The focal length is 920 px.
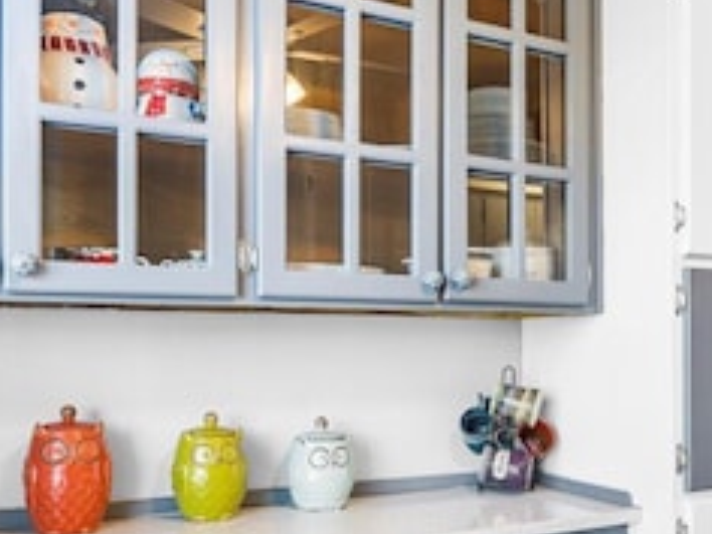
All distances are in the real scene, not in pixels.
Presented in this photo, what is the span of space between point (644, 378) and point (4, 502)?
144cm

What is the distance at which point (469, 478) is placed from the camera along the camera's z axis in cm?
254

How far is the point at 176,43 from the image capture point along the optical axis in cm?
203

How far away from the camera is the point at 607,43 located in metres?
2.34

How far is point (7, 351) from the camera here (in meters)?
2.17

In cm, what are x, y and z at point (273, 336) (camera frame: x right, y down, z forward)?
(-19, 18, 238)

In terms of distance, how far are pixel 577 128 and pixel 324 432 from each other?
99cm

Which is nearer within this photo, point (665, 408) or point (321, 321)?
point (665, 408)

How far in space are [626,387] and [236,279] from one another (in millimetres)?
953

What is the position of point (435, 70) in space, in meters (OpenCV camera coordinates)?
(0.20, -0.45, 2.20)

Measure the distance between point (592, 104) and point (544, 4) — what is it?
0.27 m

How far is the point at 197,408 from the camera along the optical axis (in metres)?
2.30

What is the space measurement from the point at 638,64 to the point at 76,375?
149 centimetres

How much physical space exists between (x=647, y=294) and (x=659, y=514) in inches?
20.7

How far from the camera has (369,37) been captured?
217 cm

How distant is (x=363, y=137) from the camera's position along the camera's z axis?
2.15 metres

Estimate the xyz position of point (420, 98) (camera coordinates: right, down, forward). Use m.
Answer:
(0.16, -0.39, 2.18)

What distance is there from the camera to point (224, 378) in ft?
7.65

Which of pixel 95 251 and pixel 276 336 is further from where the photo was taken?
pixel 276 336

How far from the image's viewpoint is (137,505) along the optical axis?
222 centimetres
